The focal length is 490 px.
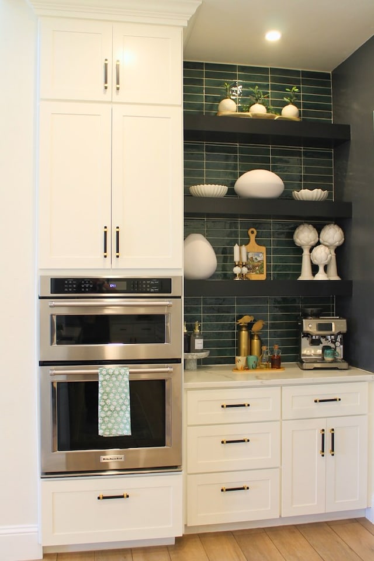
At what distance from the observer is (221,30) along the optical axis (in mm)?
2768

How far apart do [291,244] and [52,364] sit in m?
1.70

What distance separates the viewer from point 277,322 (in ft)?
10.5

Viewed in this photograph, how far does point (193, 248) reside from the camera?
113 inches

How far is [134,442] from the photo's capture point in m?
2.50

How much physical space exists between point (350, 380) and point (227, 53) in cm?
209

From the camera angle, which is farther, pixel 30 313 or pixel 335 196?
pixel 335 196

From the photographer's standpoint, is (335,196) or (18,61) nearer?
(18,61)

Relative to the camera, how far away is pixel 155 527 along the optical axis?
2.50 m

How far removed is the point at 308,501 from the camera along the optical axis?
2.72m

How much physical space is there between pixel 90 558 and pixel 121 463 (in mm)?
487

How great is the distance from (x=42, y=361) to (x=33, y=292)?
35 centimetres

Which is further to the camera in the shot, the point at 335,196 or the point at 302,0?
the point at 335,196

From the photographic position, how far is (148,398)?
2.51 metres

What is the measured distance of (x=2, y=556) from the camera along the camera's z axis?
2482 mm

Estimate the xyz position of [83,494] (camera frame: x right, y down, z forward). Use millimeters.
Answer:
(-510, 1058, 2441)

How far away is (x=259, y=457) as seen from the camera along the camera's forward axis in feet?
8.79

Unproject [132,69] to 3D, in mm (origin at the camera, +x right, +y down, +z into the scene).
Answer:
(-274, -1074, 2506)

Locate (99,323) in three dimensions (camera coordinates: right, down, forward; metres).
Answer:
(-0.44, 0.22, 2.46)

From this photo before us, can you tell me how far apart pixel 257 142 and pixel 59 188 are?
1353 millimetres

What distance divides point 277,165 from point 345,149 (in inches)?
17.1
